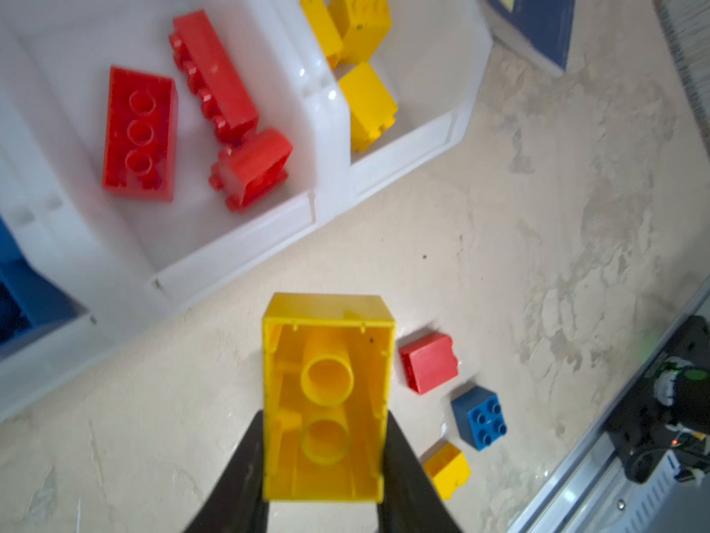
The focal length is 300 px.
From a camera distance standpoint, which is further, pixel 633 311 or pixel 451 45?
pixel 633 311

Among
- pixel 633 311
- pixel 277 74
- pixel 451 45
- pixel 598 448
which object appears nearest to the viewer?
pixel 277 74

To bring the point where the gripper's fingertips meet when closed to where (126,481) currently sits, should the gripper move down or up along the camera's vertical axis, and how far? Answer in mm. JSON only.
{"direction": "down", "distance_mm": 70}

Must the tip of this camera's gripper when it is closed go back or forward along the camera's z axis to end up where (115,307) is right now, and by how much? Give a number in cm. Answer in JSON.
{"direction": "forward", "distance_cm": 2.9}

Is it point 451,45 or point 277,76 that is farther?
point 451,45

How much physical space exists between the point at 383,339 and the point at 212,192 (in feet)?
0.539

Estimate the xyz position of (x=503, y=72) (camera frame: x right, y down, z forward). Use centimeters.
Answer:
(14.1, -17.6, 29.8)

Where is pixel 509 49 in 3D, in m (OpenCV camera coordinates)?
(0.149, -0.199, 0.303)

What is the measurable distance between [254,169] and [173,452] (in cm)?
16.8

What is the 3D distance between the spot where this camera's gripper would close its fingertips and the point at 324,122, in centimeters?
12.1

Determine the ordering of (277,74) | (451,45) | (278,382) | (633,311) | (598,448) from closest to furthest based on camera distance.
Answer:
(278,382), (277,74), (451,45), (598,448), (633,311)

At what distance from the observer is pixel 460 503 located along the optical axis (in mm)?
259

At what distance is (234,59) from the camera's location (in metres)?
0.165

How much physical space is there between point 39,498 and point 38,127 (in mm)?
183

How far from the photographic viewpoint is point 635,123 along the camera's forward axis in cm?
38.1

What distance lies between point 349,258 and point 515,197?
0.181 m

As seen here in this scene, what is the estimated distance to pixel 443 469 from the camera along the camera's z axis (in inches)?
9.28

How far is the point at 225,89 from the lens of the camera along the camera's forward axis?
0.163 meters

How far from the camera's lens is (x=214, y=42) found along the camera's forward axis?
162mm

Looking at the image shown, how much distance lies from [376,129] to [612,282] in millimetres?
317

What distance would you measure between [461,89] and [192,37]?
6.72 inches

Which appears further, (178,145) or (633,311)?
(633,311)

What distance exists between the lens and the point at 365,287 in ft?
0.764

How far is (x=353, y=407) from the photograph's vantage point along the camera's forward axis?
0.075 meters

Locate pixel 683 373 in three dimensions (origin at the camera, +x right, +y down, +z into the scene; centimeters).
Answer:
(33.6, 10.3, 34.6)

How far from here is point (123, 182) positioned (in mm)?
153

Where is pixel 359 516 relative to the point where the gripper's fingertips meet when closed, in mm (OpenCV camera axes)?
(11, 121, 128)
